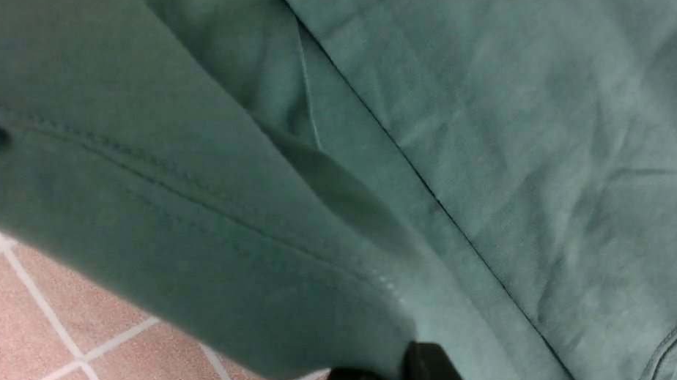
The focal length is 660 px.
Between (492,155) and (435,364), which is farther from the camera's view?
(492,155)

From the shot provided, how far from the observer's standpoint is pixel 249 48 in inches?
9.34

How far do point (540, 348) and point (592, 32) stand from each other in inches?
4.83

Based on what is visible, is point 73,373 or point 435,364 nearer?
point 435,364

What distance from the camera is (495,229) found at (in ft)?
0.821

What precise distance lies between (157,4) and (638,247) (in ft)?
0.653

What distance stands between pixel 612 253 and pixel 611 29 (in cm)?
8.5

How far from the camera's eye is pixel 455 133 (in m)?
0.246

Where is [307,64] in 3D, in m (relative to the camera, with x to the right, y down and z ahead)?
(-0.011, -0.045, 0.240)

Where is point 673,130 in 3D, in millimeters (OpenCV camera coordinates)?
(129, -23, 253)

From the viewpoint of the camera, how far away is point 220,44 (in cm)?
23.6

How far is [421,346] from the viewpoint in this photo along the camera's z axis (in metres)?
0.111

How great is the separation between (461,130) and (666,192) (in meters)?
0.085

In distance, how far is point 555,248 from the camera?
25.3 cm

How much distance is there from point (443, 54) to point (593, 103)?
6.1 cm

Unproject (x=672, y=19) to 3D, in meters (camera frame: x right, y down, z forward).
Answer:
(0.126, -0.064, 0.250)

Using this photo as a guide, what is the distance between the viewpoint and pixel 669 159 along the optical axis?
0.833ft

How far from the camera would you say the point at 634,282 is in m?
0.256

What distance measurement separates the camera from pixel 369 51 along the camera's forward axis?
240mm
